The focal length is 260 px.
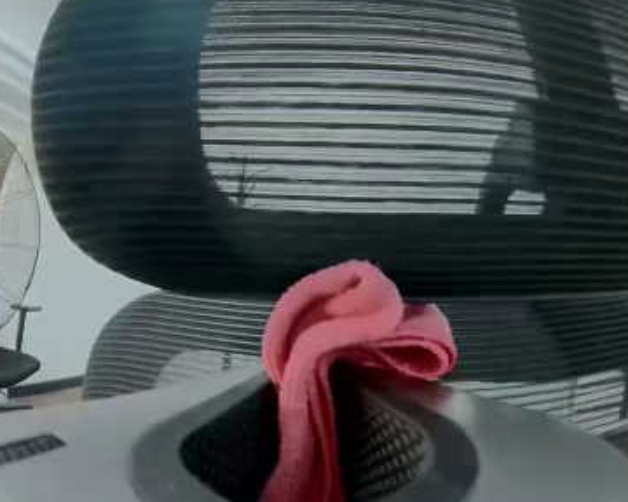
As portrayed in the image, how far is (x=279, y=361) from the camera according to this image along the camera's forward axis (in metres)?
0.090

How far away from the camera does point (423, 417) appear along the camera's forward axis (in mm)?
65

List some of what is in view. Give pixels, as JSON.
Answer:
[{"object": "cloth", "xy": [306, 398]}, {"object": "headrest", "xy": [454, 101]}]

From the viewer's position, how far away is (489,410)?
0.209ft

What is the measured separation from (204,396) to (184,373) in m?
0.096

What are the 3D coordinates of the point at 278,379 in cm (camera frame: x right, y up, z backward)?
(-1.3, -4.7, -9.0)

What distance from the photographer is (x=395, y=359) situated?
0.101 m

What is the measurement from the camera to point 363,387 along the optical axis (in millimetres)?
86

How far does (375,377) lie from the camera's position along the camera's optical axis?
0.092m

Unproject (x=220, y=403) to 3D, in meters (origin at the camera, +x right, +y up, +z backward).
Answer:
(-0.028, -0.047, -0.072)

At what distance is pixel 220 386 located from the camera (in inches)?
3.16

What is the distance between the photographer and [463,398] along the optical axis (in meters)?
0.071
